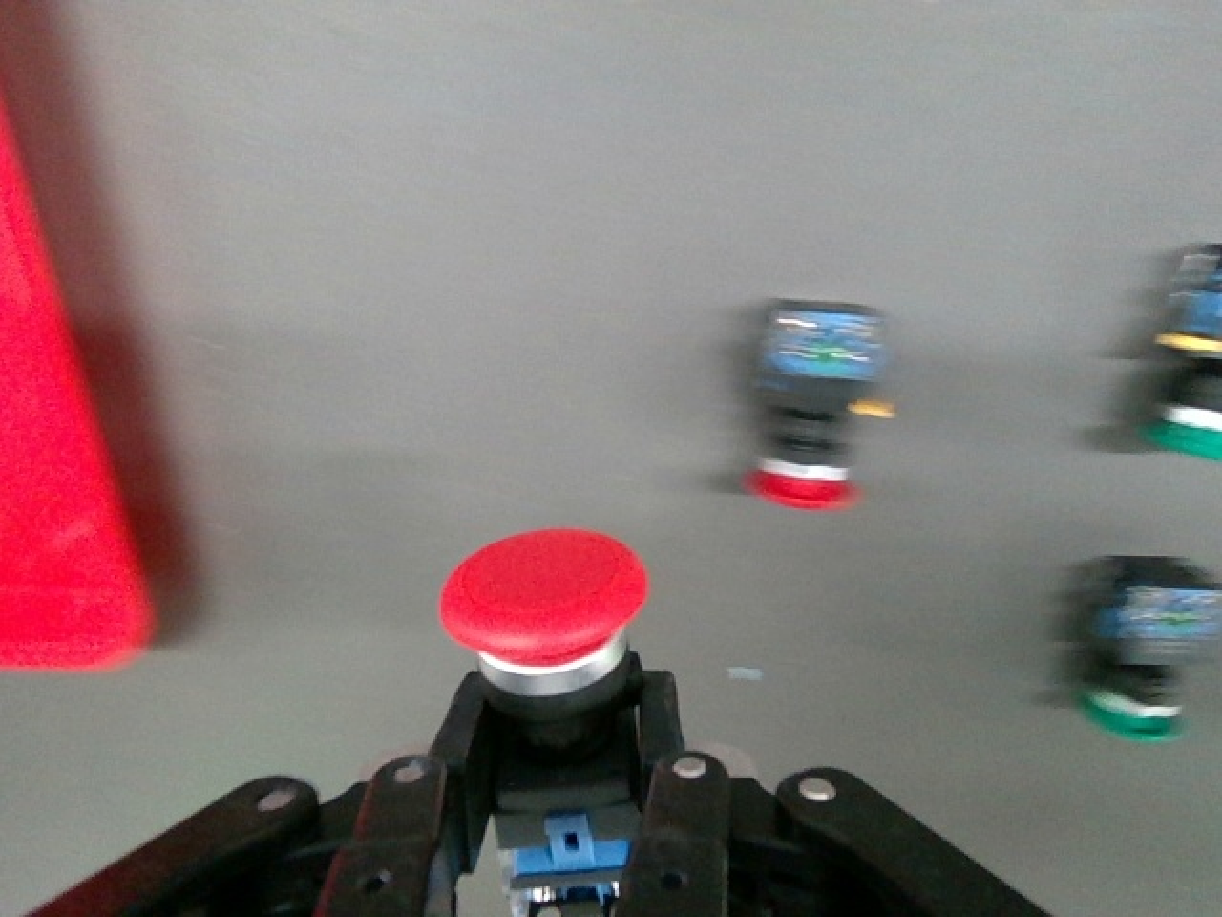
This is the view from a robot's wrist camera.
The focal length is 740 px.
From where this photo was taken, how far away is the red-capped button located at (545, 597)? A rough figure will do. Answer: Roughly 14 centimeters
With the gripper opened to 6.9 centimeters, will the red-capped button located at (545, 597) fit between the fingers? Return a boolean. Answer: True
